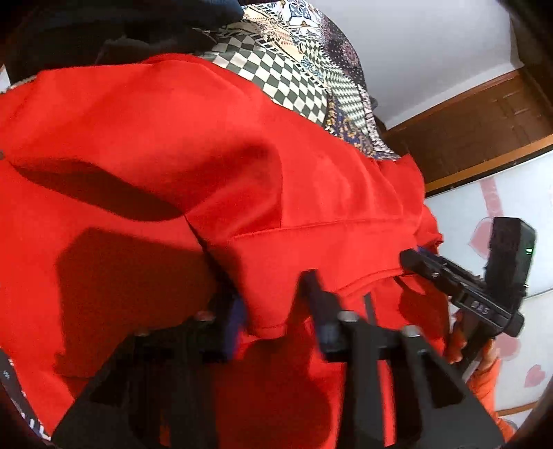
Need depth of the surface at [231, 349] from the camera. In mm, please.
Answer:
About 67 mm.
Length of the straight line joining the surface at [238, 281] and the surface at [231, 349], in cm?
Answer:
I'd say 3.4 cm.
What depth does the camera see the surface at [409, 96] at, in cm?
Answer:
About 145.1 cm.
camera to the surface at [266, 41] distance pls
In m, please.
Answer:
Around 0.194 m.
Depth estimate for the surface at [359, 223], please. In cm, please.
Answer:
Close to 15.1 cm.
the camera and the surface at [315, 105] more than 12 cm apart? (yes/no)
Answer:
yes
